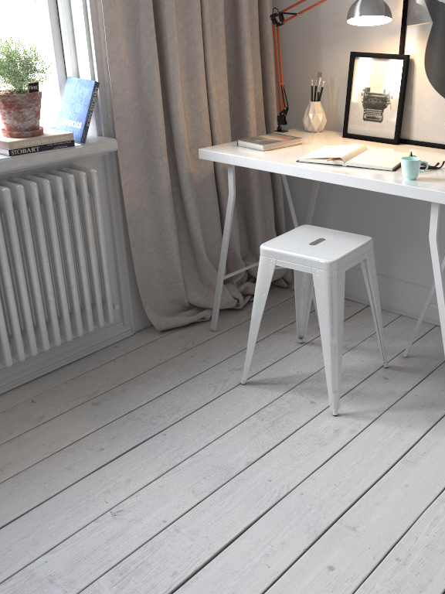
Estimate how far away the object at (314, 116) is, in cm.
292.7
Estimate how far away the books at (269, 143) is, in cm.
265.7
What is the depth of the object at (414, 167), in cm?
215.7
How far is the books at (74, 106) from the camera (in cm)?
243.5
